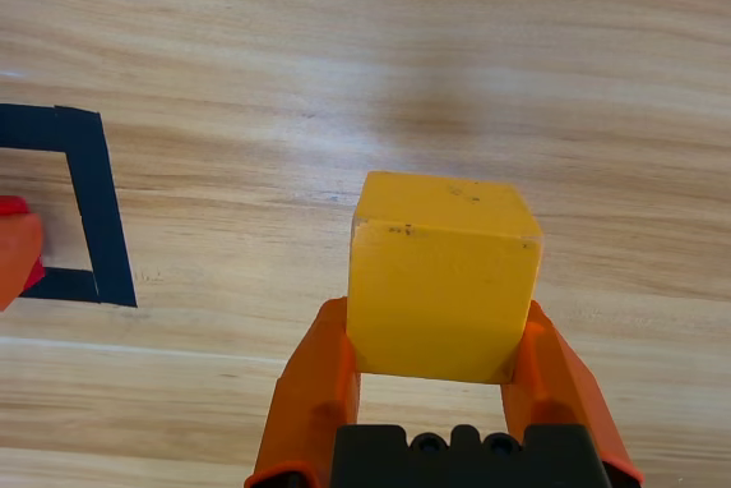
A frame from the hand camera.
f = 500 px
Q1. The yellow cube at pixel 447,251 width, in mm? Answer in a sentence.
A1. The breadth of the yellow cube at pixel 447,251 is about 43 mm.

